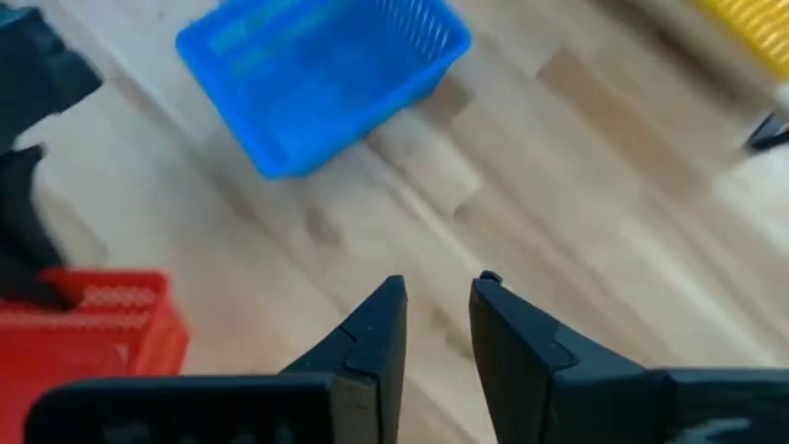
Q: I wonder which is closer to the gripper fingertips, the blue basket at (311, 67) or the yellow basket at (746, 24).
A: The blue basket.
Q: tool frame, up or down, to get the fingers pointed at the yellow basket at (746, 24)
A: Up.
